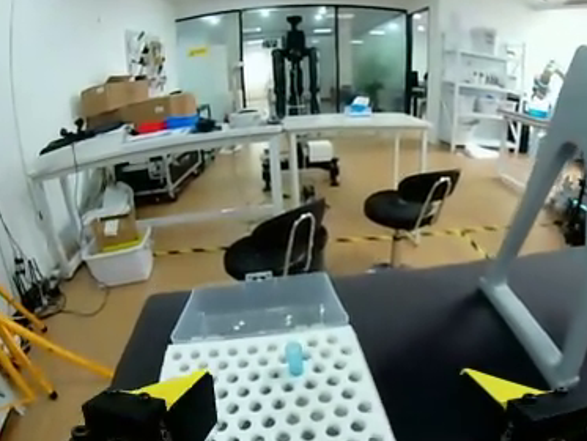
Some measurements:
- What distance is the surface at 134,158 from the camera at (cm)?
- About 158 cm
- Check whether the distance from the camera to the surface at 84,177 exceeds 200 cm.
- Yes
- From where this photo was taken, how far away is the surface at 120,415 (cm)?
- About 6 cm
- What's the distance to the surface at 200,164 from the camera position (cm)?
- About 370 cm
